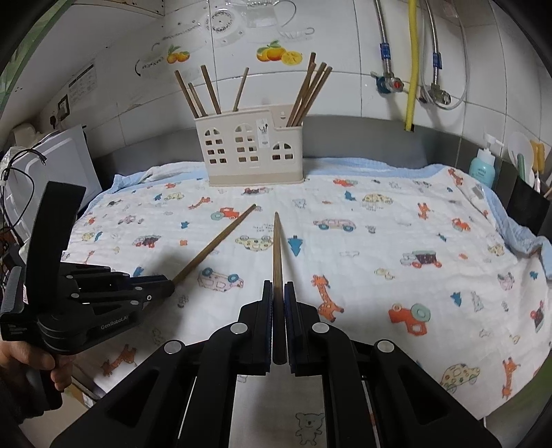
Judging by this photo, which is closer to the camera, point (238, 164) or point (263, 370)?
point (263, 370)

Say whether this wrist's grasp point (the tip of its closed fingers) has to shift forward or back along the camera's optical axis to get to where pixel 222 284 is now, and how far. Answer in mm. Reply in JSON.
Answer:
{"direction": "forward", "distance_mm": 82}

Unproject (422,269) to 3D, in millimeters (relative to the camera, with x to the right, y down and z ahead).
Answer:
(167, 40, 197)

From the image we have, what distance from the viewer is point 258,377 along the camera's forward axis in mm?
134

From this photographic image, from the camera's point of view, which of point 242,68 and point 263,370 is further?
point 242,68

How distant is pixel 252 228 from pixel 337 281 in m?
0.136

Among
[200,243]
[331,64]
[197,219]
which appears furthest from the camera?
[331,64]

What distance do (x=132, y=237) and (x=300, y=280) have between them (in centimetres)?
27.8

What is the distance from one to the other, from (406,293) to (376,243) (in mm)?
78

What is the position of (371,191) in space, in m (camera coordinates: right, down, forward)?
(0.170, -0.076, 0.343)

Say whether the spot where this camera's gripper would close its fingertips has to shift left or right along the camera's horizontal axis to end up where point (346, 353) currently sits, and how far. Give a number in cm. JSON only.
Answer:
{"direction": "right", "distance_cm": 2.4}

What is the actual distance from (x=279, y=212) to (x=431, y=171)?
1.267ft

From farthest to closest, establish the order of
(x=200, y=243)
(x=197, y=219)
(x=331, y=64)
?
1. (x=331, y=64)
2. (x=197, y=219)
3. (x=200, y=243)

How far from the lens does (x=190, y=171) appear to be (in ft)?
1.562

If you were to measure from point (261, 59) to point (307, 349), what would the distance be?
0.518 meters

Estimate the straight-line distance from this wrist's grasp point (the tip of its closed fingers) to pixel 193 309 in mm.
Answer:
108

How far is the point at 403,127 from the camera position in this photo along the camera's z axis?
0.392 meters

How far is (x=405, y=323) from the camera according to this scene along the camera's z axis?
0.502ft

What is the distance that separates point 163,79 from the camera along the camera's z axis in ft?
1.227

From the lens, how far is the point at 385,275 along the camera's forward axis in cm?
20.0

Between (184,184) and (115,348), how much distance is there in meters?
0.370

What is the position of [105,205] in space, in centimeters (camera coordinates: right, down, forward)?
(-43.9, -7.4, 41.6)

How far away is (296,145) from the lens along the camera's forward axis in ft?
1.132

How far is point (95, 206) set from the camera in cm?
42.8

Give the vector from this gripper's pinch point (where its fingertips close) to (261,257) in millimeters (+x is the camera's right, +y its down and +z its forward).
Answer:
(-17, -11, 110)

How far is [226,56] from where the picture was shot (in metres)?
0.346
